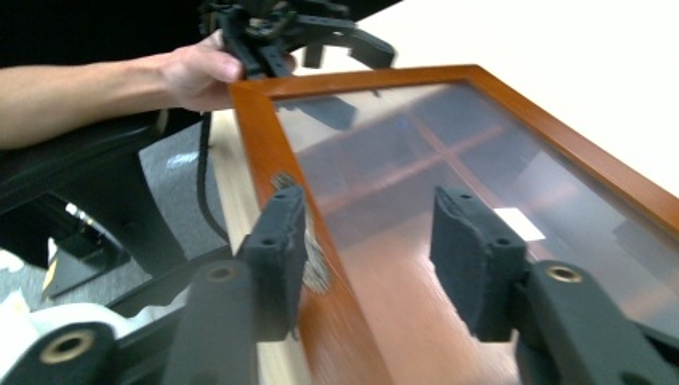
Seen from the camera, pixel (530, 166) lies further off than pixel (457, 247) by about 11.5 cm.
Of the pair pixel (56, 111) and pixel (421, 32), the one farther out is pixel (421, 32).
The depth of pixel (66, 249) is 137.7 cm.
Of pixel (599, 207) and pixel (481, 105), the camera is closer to pixel (599, 207).
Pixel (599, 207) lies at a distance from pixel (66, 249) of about 172.4 cm.
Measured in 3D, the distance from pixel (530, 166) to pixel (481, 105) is 6.6 cm.
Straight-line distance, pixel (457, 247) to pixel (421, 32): 44.0 cm.
